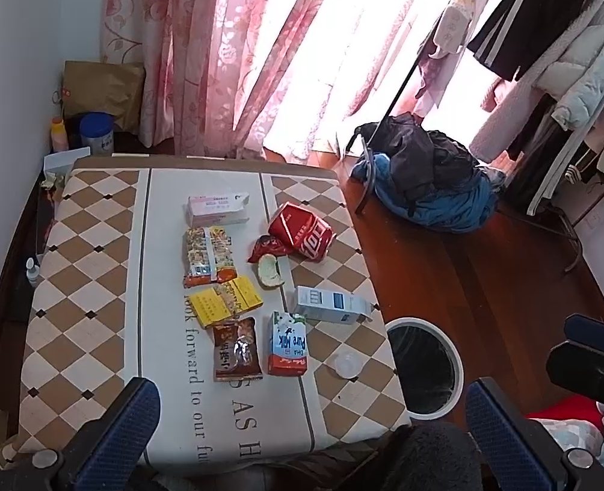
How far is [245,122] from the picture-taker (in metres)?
1.267

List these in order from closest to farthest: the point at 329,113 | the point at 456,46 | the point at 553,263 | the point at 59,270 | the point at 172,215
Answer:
the point at 59,270 < the point at 172,215 < the point at 456,46 < the point at 329,113 < the point at 553,263

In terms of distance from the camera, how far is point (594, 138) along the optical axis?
3.922 ft

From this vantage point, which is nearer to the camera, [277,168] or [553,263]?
[277,168]

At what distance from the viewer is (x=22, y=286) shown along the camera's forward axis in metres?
0.845

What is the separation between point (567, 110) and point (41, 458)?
4.341ft

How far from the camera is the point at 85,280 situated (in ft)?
1.610

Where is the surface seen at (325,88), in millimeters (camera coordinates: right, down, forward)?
(79, -553, 1215)

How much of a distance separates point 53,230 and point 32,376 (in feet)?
0.829

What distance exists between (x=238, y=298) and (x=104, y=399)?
0.801 ft

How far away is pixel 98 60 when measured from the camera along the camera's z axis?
107.0 centimetres

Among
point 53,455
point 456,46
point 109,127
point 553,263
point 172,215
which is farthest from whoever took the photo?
point 553,263

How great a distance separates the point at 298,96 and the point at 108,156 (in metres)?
0.796

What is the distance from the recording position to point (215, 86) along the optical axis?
1108 mm

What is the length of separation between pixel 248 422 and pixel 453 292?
110.5 cm

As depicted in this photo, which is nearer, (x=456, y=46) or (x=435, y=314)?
(x=456, y=46)

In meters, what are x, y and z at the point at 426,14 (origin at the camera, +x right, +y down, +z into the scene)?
(0.431, -0.829, 1.074)

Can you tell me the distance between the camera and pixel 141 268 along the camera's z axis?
534 millimetres

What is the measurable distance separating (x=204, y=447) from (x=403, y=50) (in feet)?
4.468

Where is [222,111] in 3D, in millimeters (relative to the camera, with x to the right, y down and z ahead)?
(-273, -463, 1192)

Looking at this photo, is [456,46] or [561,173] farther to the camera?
[561,173]

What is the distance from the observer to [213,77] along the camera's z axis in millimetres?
1079

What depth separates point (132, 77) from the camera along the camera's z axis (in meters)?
1.090
